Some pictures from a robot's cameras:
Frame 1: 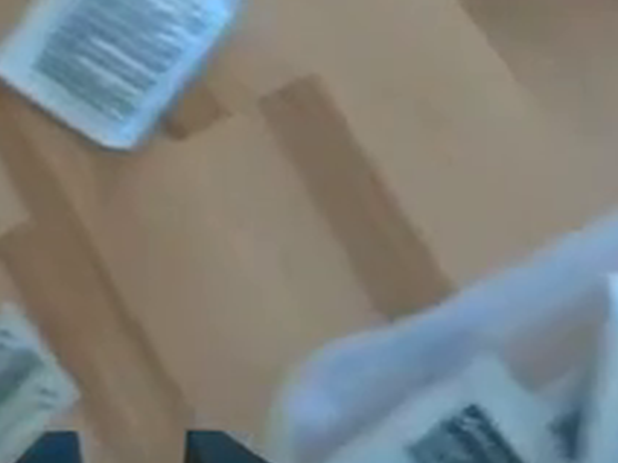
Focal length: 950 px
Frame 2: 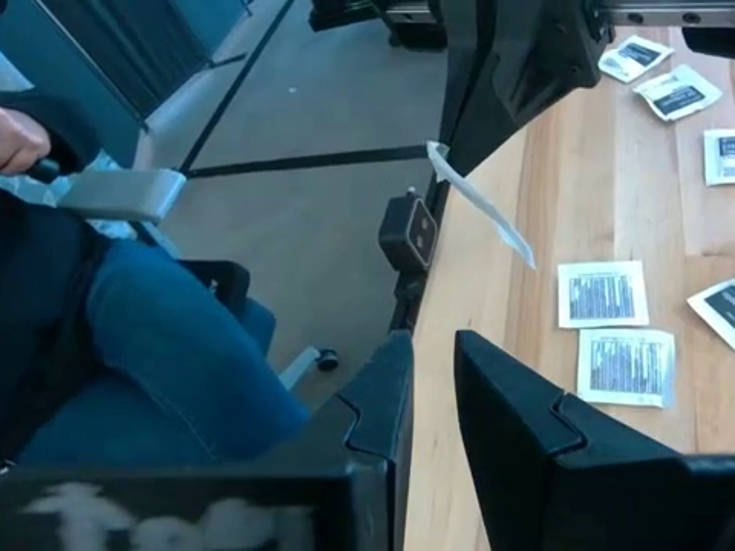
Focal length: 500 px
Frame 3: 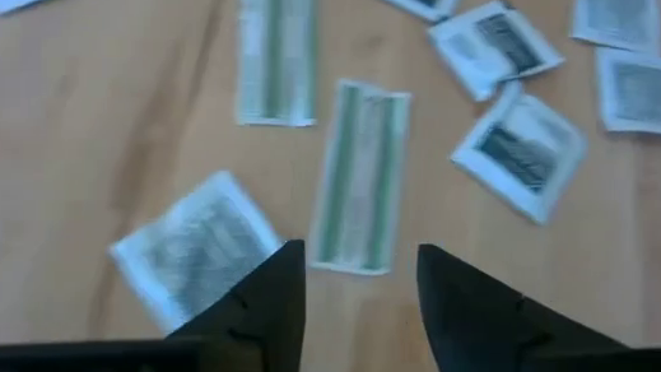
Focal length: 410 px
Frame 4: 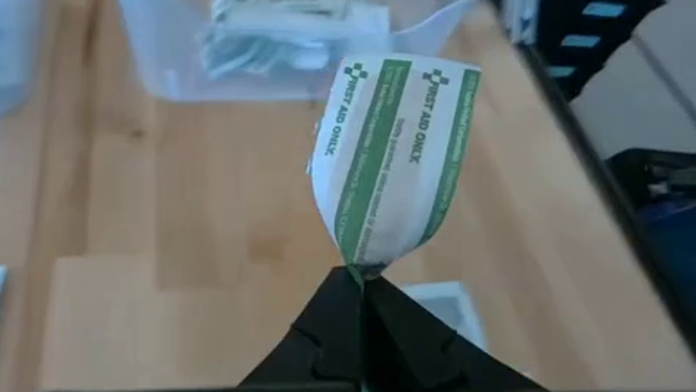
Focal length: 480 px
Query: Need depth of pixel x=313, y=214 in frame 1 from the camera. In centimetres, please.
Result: 26.1cm.
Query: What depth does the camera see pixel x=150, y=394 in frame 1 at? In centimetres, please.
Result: 24.1cm or so.
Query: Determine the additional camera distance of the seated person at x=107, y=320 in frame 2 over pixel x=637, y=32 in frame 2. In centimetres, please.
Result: About 21.7cm further away.
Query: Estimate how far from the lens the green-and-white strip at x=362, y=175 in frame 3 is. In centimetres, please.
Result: About 18.8cm.
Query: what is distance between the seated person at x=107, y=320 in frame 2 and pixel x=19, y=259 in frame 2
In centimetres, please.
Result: ~13.8cm
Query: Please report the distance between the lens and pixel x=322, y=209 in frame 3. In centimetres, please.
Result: Looks like 18.1cm.
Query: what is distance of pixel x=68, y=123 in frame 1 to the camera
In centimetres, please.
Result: I'd say 25.9cm.
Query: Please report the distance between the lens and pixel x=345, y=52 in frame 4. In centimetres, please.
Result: The camera is 31.8cm from pixel x=345, y=52 in frame 4.
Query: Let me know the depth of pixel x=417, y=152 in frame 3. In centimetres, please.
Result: Its depth is about 19.5cm.
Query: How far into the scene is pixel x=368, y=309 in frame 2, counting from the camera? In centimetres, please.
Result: About 144.2cm.
